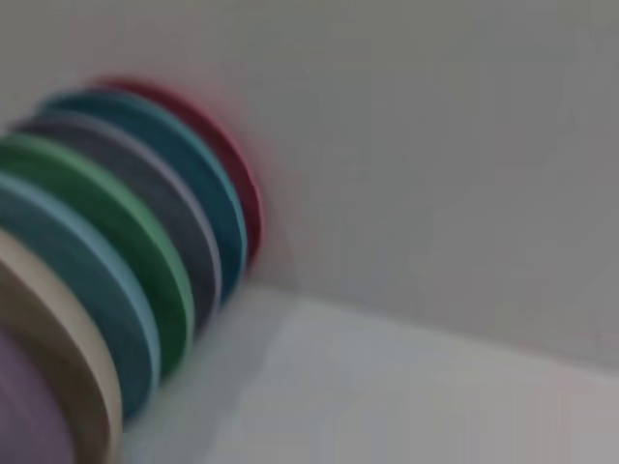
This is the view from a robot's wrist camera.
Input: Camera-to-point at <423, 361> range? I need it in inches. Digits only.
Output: 17.2
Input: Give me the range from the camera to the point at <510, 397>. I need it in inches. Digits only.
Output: 16.2
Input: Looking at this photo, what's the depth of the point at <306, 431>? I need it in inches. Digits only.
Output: 15.4
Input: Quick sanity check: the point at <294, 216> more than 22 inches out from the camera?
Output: No.
